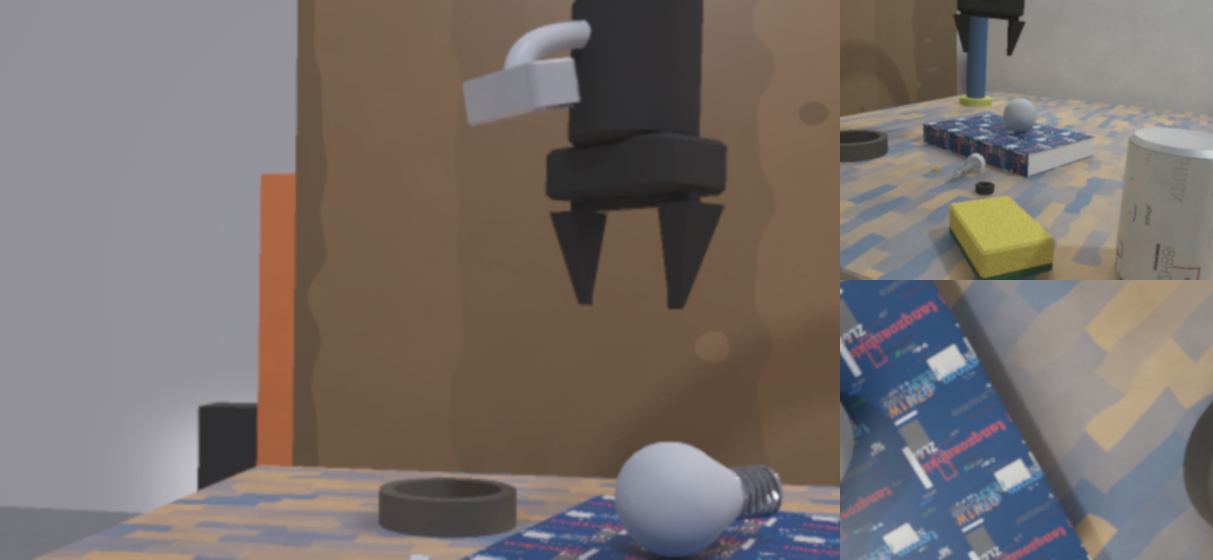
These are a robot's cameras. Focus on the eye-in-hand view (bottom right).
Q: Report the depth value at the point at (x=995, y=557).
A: 9 inches
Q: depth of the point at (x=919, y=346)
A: 8 inches
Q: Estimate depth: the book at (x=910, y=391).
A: 8 inches
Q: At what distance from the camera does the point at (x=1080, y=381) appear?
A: 10 inches
